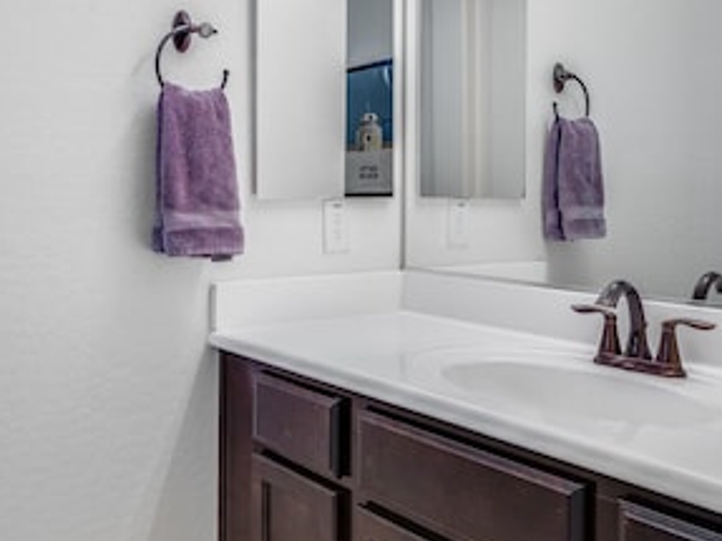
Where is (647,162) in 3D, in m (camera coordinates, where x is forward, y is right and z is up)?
(1.63, 0.53, 0.21)

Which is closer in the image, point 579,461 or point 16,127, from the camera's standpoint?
point 579,461

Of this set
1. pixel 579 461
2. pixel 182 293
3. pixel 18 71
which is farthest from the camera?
pixel 182 293

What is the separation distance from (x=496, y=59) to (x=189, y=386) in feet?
3.36

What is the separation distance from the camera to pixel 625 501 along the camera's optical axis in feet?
3.29

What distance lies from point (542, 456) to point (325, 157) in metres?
0.97

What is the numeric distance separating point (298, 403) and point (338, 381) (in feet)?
0.49

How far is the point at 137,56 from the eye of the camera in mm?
1519

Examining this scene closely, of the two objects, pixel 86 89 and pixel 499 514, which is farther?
pixel 86 89

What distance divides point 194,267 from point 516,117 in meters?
0.81

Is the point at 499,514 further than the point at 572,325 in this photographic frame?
No

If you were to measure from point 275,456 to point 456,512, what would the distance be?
0.47 meters

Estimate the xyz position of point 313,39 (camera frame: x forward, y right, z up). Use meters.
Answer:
(1.80, -0.11, 0.53)

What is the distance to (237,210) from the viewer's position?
5.31 ft

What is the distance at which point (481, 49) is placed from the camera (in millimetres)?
1915

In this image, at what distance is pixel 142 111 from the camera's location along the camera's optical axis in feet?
5.04

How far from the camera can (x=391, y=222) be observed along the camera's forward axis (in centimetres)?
203

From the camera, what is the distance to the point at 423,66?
201 centimetres

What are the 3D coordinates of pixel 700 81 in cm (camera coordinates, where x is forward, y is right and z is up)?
(153, 59, 34)

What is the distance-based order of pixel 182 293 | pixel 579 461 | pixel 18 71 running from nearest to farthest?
1. pixel 579 461
2. pixel 18 71
3. pixel 182 293

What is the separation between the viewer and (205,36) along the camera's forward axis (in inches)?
62.9

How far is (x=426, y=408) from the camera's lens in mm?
1203

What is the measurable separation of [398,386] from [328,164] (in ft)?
2.47
